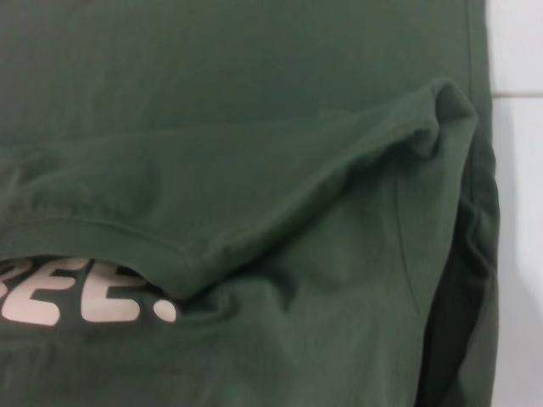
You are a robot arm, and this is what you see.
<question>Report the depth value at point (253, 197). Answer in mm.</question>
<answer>309 mm from the camera.</answer>
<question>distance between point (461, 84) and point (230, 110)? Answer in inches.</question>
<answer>About 5.8 in, straight-line.</answer>
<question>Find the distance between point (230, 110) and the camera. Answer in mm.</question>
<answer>350 mm.</answer>
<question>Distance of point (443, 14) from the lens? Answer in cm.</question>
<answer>Looks like 34.6 cm.</answer>
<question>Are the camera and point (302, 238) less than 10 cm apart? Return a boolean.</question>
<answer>False</answer>
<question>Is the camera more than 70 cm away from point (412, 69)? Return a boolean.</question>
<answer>False</answer>
